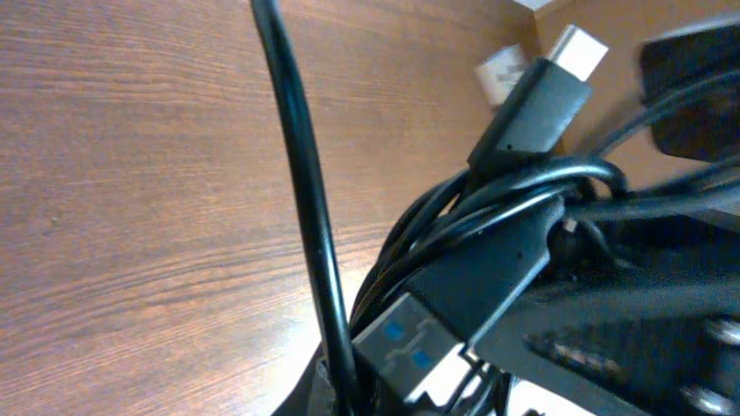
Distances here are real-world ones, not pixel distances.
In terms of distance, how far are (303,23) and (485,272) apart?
39.6cm

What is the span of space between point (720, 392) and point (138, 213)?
329 mm

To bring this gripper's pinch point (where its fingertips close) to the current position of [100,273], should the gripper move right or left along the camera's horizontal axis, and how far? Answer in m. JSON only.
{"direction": "left", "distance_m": 0.189}

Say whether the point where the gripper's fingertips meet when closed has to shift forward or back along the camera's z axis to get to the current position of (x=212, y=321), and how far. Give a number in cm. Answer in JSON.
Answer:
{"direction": "forward", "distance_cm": 21.0}

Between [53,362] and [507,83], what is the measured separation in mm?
727

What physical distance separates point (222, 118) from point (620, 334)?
0.33 m

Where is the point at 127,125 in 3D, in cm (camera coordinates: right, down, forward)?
(-18.7, -6.4, 28.6)

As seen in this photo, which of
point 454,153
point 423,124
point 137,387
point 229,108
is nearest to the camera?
point 137,387

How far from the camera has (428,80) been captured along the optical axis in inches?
21.38

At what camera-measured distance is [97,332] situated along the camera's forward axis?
10.06 inches

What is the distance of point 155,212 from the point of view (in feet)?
0.95

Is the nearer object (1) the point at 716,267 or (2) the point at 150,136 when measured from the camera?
(1) the point at 716,267

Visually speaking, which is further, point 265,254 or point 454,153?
point 454,153

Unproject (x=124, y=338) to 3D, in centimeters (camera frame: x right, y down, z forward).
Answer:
(-17.6, 9.2, 26.5)

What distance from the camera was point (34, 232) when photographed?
0.794 feet

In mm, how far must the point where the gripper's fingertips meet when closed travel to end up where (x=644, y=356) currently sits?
80

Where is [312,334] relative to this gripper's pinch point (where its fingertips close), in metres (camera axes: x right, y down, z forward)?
(-0.055, 0.088, 0.267)

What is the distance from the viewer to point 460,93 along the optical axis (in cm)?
59.5

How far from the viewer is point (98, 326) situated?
0.842 ft

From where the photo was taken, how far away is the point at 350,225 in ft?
1.35

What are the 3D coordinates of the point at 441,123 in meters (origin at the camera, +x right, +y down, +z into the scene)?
(0.102, -0.125, 0.548)

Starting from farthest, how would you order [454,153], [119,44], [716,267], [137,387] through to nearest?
[454,153]
[119,44]
[137,387]
[716,267]

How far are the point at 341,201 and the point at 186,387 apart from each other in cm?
22.0

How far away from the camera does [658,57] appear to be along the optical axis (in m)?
0.13

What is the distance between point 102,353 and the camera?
0.26 metres

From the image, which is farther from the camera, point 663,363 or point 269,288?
point 269,288

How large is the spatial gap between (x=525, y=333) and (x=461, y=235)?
3.7 cm
